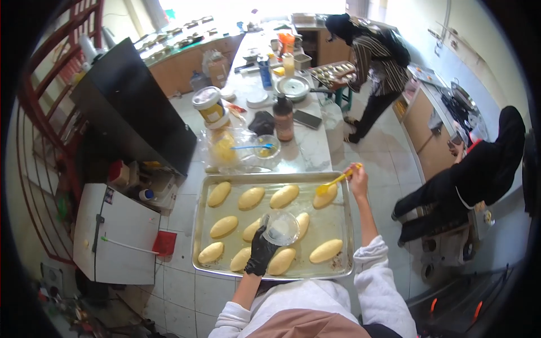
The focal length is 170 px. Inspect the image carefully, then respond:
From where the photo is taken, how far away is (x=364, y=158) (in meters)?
1.50

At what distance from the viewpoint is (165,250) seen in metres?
1.34

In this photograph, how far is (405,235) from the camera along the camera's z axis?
1.10 m

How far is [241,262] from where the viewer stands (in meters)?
0.57

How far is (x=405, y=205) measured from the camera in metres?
1.16

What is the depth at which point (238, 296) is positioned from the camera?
38.4cm

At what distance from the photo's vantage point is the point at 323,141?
76.8cm

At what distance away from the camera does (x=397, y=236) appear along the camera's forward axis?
3.732 feet

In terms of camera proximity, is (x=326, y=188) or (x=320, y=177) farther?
(x=320, y=177)

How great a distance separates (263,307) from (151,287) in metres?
1.67

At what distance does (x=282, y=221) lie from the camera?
1.816 ft

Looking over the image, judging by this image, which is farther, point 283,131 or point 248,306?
point 283,131

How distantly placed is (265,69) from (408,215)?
5.308ft

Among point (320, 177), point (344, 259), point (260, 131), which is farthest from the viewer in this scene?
point (260, 131)

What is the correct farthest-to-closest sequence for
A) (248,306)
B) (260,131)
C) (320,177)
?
(260,131) → (320,177) → (248,306)

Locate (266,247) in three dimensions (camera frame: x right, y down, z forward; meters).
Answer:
(-0.011, 0.216, 0.467)

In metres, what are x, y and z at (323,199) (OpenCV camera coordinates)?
(0.194, 0.098, 0.609)

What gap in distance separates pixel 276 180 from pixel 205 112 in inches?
16.30

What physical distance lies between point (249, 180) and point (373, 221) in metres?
0.48

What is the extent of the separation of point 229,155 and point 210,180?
0.14m

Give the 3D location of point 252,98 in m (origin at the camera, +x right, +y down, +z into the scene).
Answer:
(-0.101, -0.409, 0.906)

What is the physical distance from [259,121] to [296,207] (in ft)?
1.48
